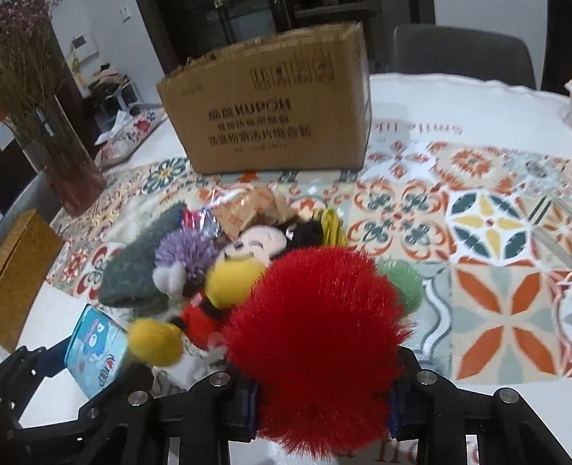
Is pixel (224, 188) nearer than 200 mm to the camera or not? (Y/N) N.
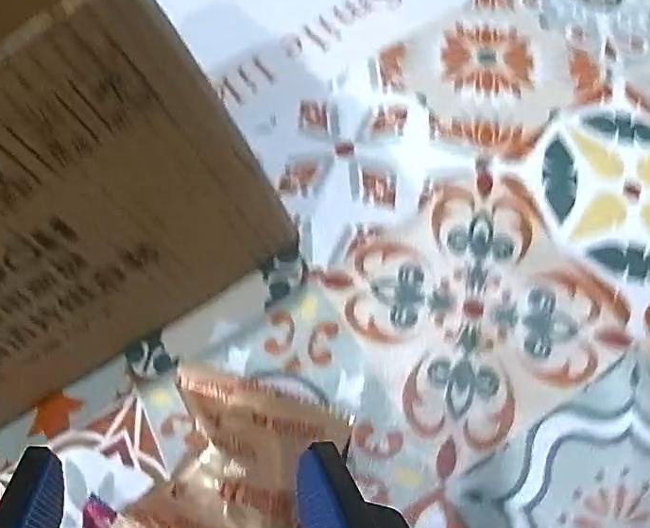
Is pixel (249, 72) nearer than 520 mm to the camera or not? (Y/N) Y.
